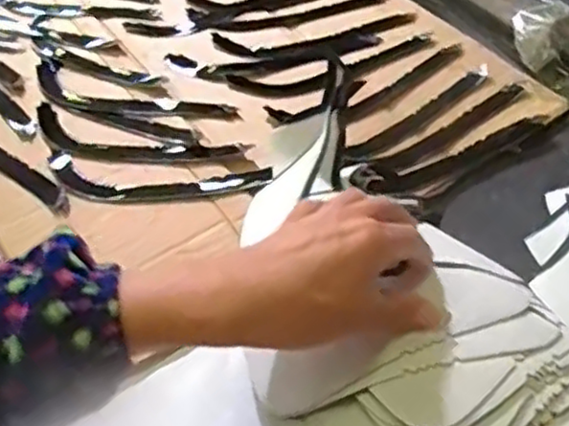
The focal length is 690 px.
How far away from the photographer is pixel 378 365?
0.363 metres

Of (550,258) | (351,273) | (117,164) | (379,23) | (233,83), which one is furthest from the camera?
(379,23)

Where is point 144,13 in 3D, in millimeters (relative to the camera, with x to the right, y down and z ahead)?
(-157, -222, 755)

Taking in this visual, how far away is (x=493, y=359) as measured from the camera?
37.9 cm

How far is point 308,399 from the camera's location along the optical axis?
361 millimetres

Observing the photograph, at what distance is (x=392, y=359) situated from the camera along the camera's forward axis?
0.365 meters

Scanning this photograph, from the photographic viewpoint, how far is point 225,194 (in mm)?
573

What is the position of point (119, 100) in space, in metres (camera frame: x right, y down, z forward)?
(-0.159, -0.108, 0.657)

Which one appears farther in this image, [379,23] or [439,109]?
[379,23]

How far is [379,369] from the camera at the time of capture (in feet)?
1.187

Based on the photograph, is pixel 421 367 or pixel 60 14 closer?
pixel 421 367

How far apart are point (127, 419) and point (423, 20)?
50.4cm

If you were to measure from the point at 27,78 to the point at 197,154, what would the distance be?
218 mm

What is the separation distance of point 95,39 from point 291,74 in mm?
223

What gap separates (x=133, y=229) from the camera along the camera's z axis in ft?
1.814

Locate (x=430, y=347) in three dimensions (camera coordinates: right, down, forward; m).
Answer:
(0.077, 0.071, 0.372)

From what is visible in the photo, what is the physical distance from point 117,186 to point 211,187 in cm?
8.0

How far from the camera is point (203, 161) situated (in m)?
0.602

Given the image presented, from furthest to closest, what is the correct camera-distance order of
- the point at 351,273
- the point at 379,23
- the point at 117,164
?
the point at 379,23
the point at 117,164
the point at 351,273

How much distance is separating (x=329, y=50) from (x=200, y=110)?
16.0cm

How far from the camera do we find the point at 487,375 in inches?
14.61

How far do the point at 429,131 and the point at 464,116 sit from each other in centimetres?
4.0

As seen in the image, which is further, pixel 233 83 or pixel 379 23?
pixel 379 23
